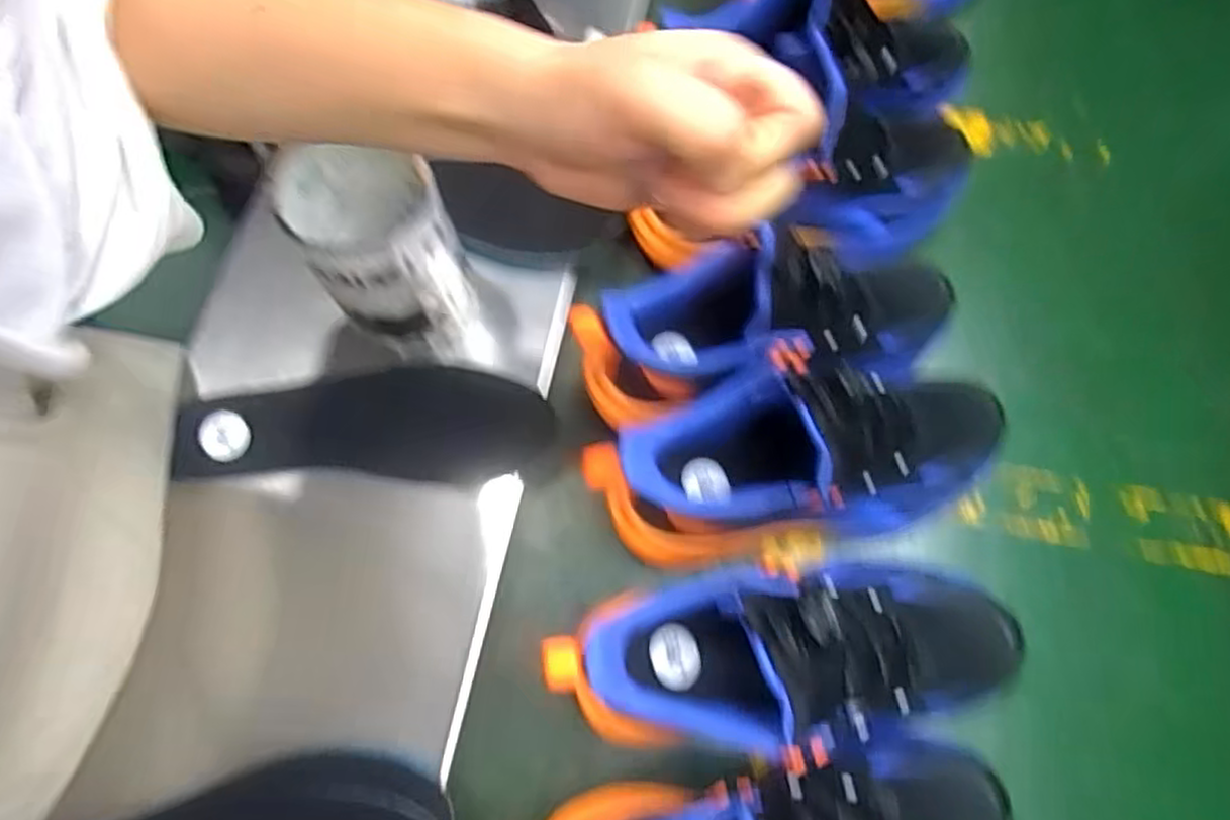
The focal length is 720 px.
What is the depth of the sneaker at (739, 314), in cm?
42.8
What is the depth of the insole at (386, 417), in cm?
45.2
